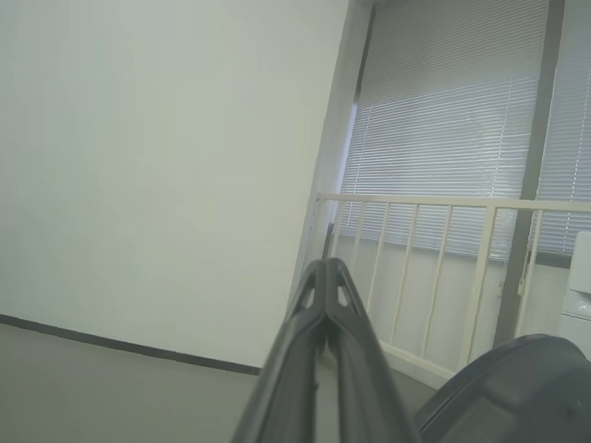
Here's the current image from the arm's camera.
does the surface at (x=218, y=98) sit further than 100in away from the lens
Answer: No.
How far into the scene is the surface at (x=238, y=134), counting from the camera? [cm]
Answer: The surface at (x=238, y=134) sits about 131.2cm away.
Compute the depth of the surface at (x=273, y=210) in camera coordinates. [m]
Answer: 1.330m or so.
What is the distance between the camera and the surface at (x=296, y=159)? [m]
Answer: 1.332m, roughly.
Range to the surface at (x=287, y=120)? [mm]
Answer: Around 1330mm.
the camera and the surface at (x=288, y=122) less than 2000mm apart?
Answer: Yes.
